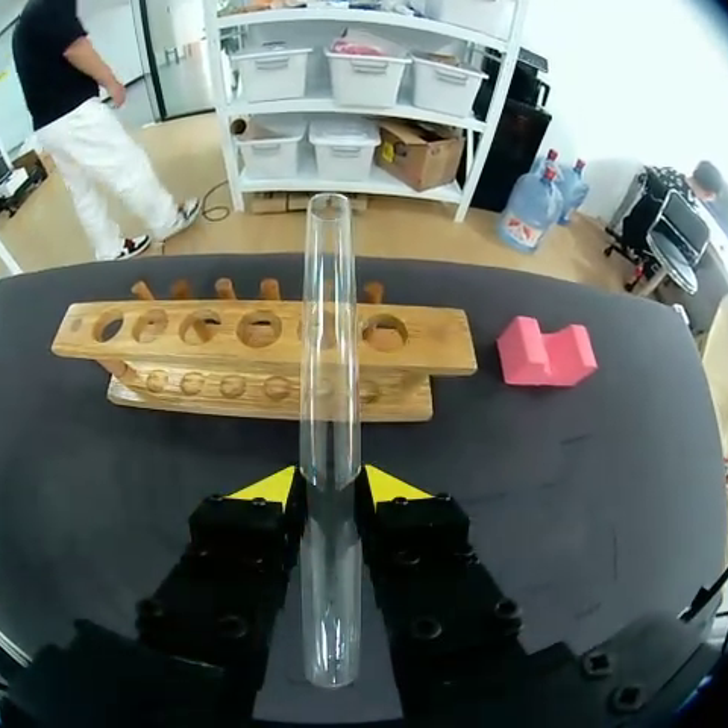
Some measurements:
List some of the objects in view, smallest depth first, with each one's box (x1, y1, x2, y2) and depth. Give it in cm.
wooden test tube rack: [52, 285, 476, 422], 14.0 cm
pink foam block: [497, 317, 598, 387], 22.0 cm
white metal shelf: [226, 82, 485, 132], 97.5 cm
white plastic storage bin: [309, 117, 381, 180], 117.3 cm
cardboard box: [375, 120, 464, 191], 117.9 cm
white plastic storage bin: [235, 117, 306, 179], 118.2 cm
blue water jug: [499, 165, 563, 252], 121.6 cm
blue water jug: [558, 159, 590, 224], 134.6 cm
white metal shelf: [240, 153, 463, 203], 135.9 cm

